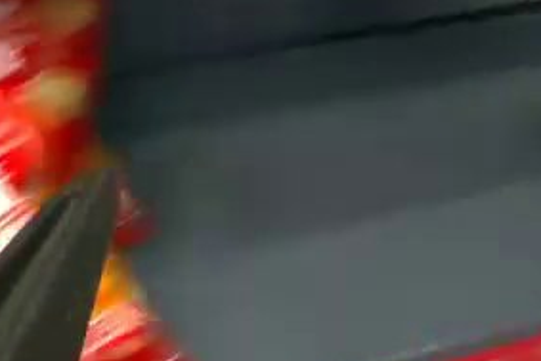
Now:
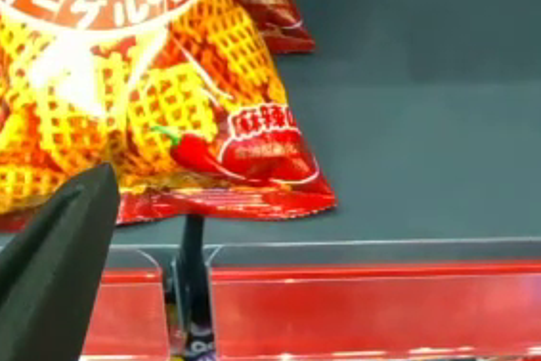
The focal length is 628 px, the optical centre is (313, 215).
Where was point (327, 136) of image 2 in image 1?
[179, 313]
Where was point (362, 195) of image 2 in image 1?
out of view
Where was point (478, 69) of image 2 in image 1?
[300, 223]
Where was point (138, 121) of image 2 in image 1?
hidden
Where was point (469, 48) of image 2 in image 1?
[289, 206]
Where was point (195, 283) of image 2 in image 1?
out of view
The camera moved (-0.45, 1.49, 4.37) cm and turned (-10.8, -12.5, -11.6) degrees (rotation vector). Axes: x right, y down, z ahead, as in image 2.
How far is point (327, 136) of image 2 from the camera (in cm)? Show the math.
Match in image 1: (179, 313)
Lens distortion: small
Corrected for the turn = (179, 313) rotated by (10.8, 12.5, 11.6) degrees = (313, 179)
Shift in y = 179 - 136 = 43 px
Pixels from centre = 179 - 215 = -36 px
Depth = (focal length * move down - pixels from centre * move ahead) / shift = (628 * 1.49 - (-36) * 4.37) / 43 = (935.72 - (-157.32)) / 43 = 1093.04 / 43 = 25.4 cm
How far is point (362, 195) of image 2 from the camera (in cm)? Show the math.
Match in image 1: out of view, so can't triangulate
Estimated depth ≈ 22.1 cm
